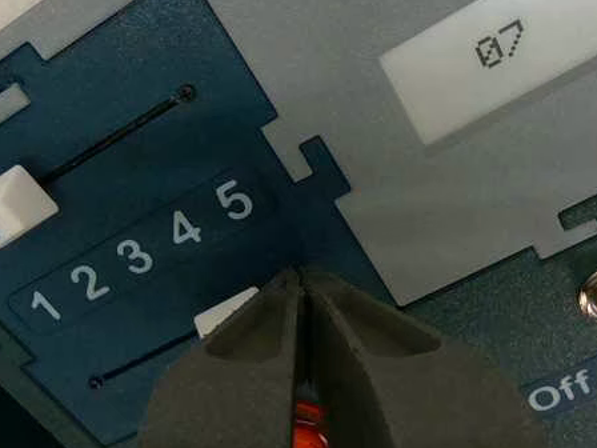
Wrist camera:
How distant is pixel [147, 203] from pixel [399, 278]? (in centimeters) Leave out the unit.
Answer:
6.7
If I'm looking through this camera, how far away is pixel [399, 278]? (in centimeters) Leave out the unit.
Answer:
15.2
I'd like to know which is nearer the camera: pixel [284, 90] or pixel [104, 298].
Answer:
pixel [284, 90]
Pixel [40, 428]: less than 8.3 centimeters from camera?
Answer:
no
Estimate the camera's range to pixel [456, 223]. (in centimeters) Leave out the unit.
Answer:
14.5
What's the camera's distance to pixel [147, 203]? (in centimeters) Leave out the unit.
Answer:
13.8
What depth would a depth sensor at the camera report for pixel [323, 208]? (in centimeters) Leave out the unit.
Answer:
14.2
